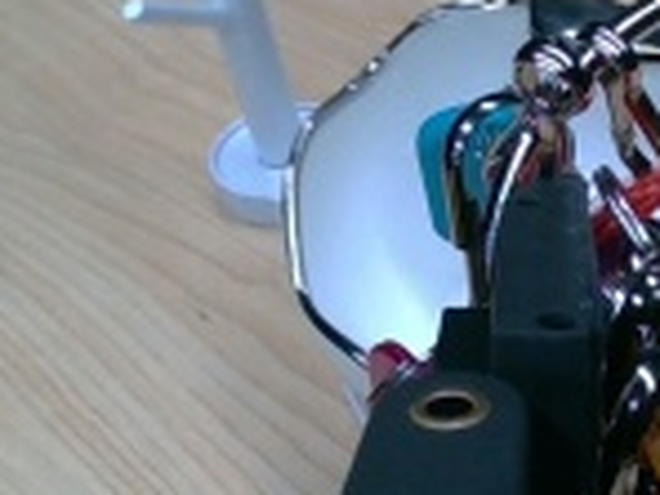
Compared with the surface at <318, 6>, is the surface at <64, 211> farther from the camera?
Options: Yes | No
No
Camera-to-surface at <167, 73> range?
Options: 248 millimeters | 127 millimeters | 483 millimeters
483 millimeters
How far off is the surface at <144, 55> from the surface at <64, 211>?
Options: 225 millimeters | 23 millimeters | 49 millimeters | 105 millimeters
105 millimeters
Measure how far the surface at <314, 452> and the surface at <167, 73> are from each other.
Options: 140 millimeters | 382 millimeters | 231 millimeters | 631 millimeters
231 millimeters
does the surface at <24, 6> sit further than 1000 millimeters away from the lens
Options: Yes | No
No
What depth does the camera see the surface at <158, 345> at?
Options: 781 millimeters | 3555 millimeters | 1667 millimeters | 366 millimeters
366 millimeters
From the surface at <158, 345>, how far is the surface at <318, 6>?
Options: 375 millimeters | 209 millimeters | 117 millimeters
209 millimeters
